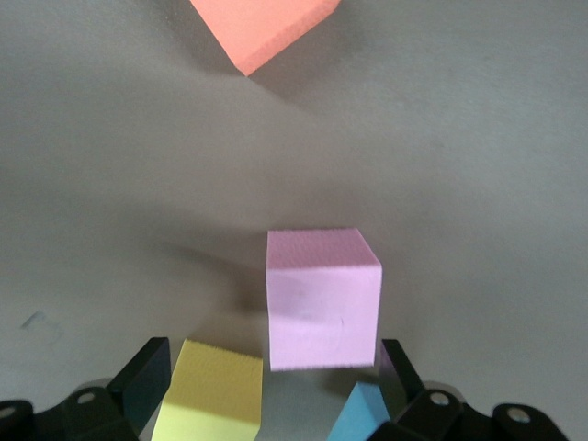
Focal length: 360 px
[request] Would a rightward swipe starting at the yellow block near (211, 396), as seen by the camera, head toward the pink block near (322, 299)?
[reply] yes
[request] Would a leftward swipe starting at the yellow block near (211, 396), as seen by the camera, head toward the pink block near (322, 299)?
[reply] no
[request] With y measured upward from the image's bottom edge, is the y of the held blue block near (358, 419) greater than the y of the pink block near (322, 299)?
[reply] no
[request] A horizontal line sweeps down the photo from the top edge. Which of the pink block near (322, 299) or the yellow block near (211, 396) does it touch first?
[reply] the pink block
